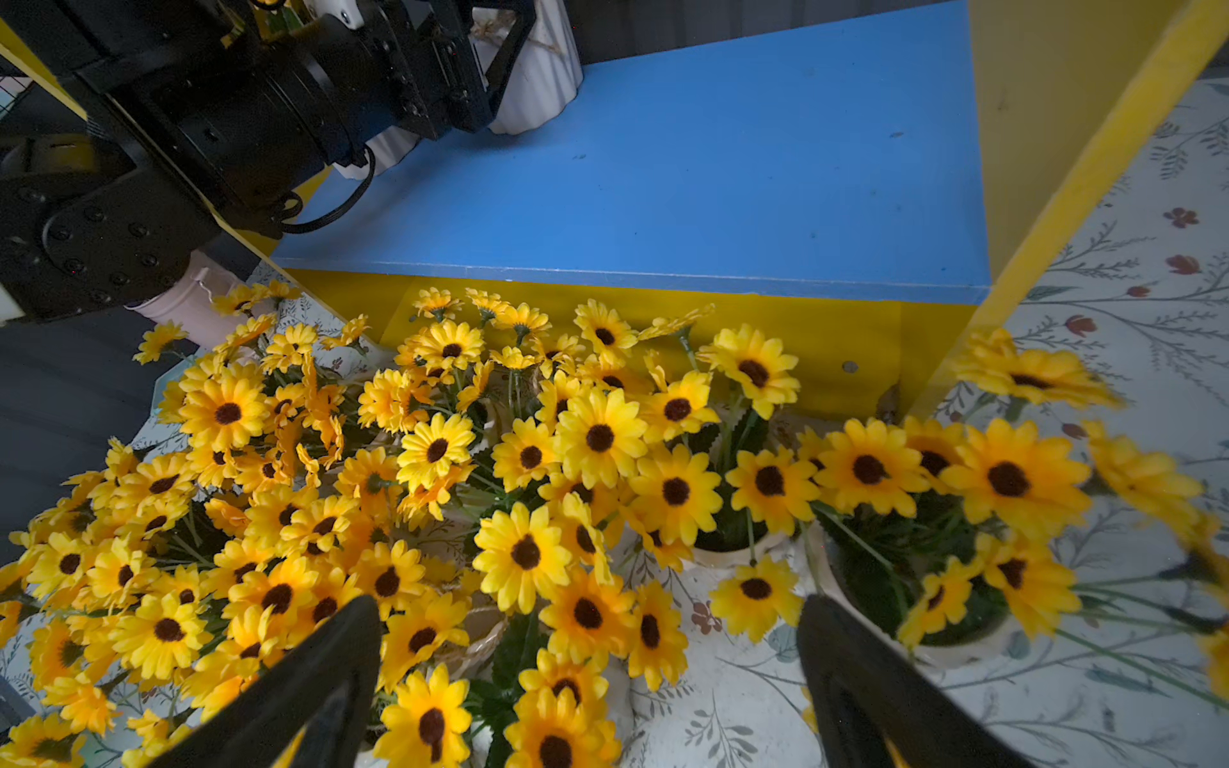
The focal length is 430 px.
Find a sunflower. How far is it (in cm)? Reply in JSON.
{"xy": [1018, 481], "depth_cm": 14.3}
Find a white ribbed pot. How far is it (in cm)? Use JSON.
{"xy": [544, 81], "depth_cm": 31.7}
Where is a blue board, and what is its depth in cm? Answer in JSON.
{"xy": [770, 164], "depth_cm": 24.3}
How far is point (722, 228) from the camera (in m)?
0.233
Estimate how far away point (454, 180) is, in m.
0.337
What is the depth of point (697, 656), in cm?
27.0
